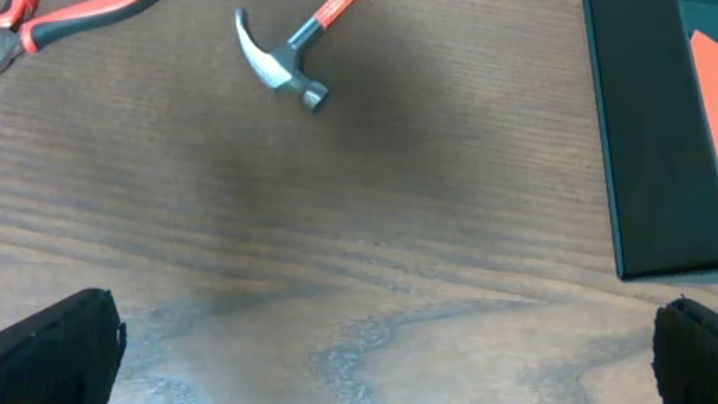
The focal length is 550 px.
<question>If a wiper moved leftward across the whole photo, which would it pass later, the hammer at (276,65) or the pliers at (21,36)?</question>
<answer>the pliers</answer>
<question>Pulling the pliers at (21,36) to centre it in the picture: is the trailing edge its right or left side?</question>
<answer>left</answer>
